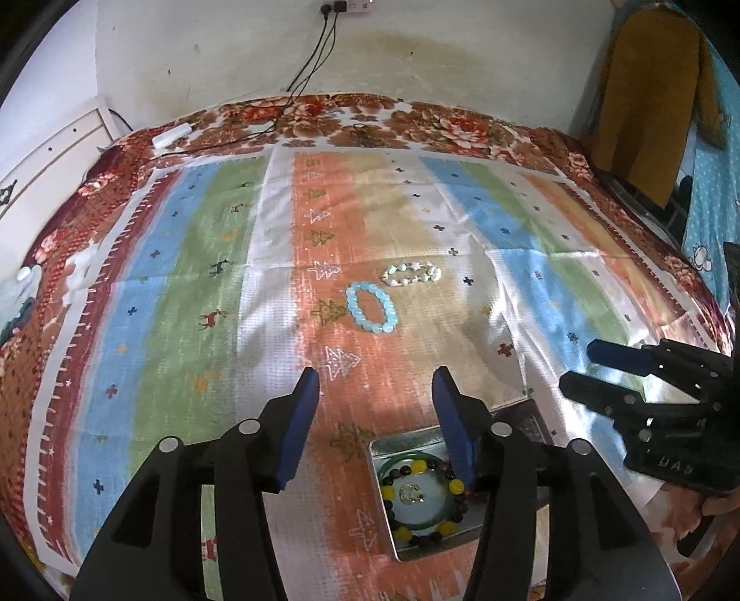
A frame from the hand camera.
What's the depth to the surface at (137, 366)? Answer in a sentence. That's 23.2 centimeters.
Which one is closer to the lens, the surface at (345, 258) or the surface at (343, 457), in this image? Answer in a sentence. The nearer one is the surface at (343, 457).
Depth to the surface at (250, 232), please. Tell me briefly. About 39.8 centimeters from the camera.
